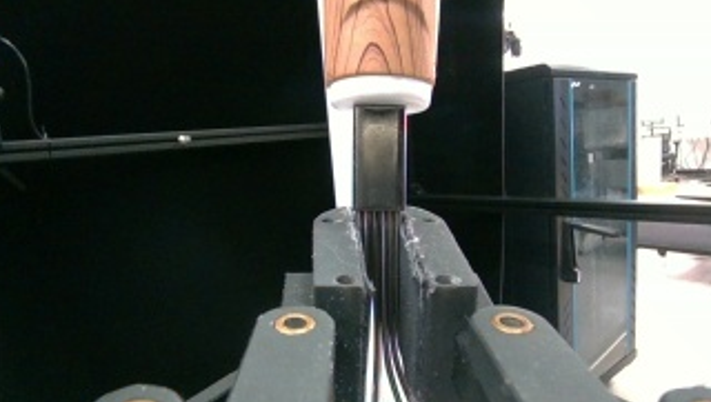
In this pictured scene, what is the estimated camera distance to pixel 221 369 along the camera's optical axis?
1.221 meters

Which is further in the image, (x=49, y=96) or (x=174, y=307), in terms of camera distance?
(x=174, y=307)

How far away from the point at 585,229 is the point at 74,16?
1.531 metres

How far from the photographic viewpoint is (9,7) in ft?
2.976

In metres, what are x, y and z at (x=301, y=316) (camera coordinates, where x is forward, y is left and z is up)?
(0.074, 0.008, -0.018)

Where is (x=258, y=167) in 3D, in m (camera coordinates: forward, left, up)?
(1.256, 0.252, 0.086)

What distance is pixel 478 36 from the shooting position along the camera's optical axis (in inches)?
53.14

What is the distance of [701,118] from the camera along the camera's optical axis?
414.4cm

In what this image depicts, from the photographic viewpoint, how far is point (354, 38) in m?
0.105

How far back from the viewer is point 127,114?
1.051 meters

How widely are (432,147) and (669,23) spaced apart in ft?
12.378

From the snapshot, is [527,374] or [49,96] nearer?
[527,374]

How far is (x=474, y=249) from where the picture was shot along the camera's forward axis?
58.21 inches

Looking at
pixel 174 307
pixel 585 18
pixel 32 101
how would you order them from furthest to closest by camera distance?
pixel 585 18 > pixel 174 307 > pixel 32 101

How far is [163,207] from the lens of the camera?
1.110 metres

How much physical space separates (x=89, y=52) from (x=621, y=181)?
1.733 metres

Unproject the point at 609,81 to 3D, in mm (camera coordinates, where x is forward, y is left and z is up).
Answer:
(1670, -852, 401)

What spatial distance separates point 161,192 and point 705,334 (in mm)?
2500

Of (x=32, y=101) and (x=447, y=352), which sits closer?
(x=447, y=352)

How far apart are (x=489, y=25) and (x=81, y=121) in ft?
3.409

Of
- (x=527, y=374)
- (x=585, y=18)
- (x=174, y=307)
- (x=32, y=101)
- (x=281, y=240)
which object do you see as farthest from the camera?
(x=585, y=18)

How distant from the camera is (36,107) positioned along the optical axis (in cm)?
94.2

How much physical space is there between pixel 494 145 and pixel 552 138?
18.9cm
